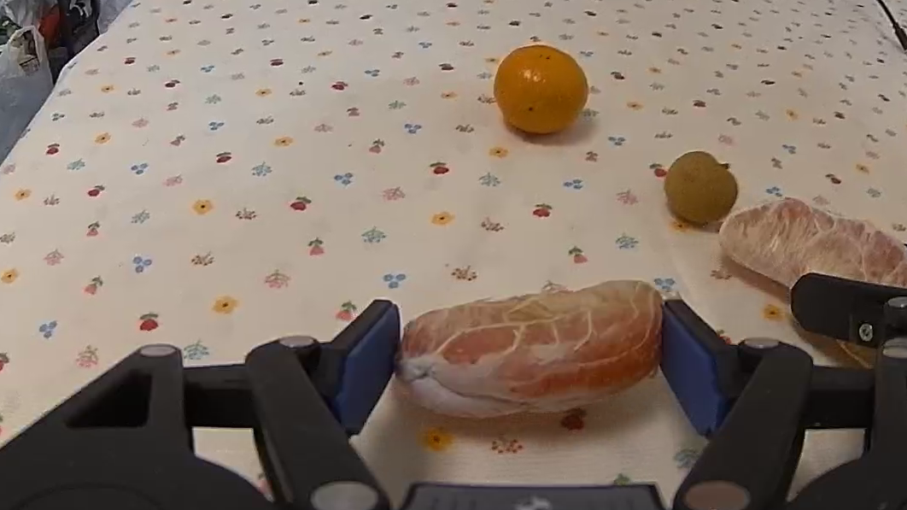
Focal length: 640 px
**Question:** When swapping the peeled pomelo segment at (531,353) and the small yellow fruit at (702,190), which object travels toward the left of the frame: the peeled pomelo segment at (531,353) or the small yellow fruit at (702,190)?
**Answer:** the small yellow fruit

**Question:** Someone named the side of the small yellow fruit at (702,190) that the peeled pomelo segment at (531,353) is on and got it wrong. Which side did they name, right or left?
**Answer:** right

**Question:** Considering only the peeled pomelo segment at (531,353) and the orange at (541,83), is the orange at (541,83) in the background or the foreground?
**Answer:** the background

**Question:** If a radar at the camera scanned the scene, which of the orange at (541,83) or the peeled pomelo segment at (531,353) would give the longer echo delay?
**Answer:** the orange

